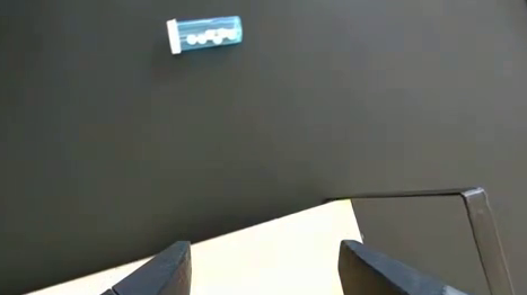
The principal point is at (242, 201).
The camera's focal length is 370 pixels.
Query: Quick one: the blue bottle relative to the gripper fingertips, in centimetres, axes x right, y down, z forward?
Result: -4.3, -16.0, 20.2
